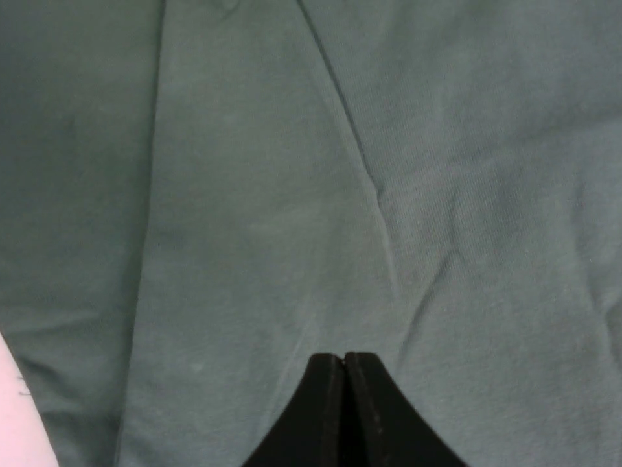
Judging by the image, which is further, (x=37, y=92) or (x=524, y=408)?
(x=37, y=92)

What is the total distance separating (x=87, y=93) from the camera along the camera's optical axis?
7.95 inches

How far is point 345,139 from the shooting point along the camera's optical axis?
187 millimetres

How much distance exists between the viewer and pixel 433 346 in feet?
0.57

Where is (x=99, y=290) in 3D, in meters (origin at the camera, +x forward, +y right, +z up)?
(0.190, -0.068, -0.018)

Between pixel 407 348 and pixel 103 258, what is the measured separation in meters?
0.10

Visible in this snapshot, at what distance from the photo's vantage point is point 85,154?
0.20 metres

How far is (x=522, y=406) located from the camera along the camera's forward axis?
167mm

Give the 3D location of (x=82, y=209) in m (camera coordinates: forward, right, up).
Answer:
(0.195, -0.075, 0.008)

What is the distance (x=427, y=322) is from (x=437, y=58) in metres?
0.08

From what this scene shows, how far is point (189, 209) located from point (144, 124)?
0.110 feet

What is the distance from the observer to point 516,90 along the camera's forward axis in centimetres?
18.2

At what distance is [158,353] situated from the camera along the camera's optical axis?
18.4 centimetres

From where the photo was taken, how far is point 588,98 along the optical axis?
0.585 feet

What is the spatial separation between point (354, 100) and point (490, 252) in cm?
6.4

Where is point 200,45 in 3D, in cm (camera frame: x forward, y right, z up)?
(20.0, -3.7, 6.3)

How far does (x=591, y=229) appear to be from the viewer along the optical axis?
172mm

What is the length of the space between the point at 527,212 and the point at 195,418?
11.8cm

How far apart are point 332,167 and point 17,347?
116mm

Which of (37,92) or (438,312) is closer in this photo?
(438,312)
